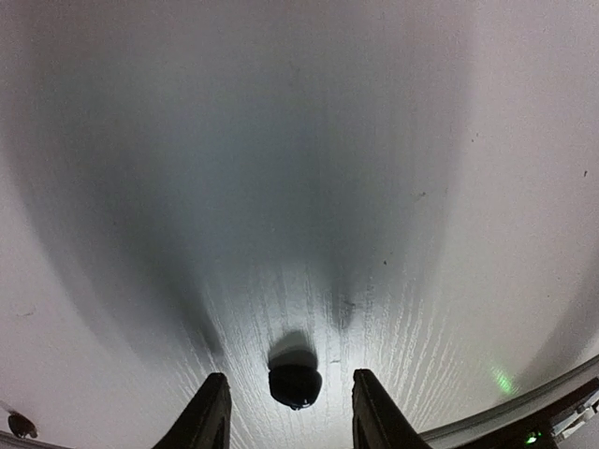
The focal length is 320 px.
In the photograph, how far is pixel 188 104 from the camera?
0.055m

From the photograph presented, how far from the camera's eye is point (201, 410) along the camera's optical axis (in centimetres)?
7.0

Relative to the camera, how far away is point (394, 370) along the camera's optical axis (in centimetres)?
11.4

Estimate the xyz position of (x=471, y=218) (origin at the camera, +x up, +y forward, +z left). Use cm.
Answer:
(0.2, 7.7, -4.7)

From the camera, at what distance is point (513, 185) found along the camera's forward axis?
2.85 inches

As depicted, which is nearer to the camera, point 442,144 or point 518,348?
point 442,144

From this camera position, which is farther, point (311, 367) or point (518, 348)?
point (518, 348)

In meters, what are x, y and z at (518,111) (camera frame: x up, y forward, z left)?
(0.027, 0.061, -0.054)

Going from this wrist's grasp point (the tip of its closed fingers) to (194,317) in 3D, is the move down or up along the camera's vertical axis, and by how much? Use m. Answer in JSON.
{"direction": "up", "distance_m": 0.026}

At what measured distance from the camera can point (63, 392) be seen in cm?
10.9

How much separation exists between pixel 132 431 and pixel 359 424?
128 millimetres

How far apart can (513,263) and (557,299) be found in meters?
0.053

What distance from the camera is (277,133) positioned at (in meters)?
0.060

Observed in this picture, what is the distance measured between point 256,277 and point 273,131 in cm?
3.7

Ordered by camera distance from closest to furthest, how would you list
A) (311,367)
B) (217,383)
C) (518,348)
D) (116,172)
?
1. (116,172)
2. (217,383)
3. (311,367)
4. (518,348)

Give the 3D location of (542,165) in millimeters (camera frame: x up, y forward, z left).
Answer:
(17, 70, -69)

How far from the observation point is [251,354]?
0.318ft

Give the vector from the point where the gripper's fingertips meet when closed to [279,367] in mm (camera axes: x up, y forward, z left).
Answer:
(4, 8, 4)

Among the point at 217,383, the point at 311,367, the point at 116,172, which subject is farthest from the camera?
the point at 311,367

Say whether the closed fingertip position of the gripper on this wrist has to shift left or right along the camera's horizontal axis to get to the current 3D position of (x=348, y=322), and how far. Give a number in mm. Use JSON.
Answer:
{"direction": "right", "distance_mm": 17}

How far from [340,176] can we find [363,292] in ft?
0.119

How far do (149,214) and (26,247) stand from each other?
4.2 centimetres

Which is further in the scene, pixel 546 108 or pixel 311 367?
pixel 311 367

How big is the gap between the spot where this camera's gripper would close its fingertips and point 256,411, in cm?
4.2

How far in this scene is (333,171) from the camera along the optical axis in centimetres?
6.6

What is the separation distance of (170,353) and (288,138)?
7.7 centimetres

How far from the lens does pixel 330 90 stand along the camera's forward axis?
5.7 centimetres
